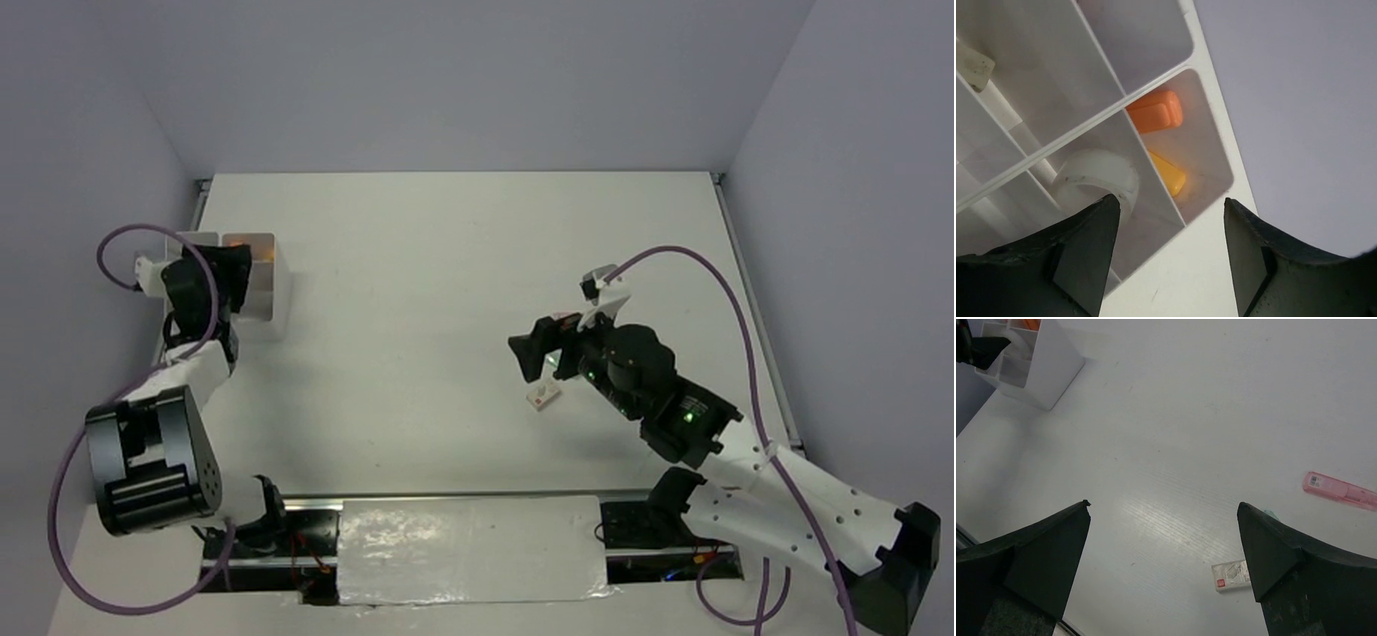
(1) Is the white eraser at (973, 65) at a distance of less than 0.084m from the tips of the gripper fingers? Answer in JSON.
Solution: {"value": false}
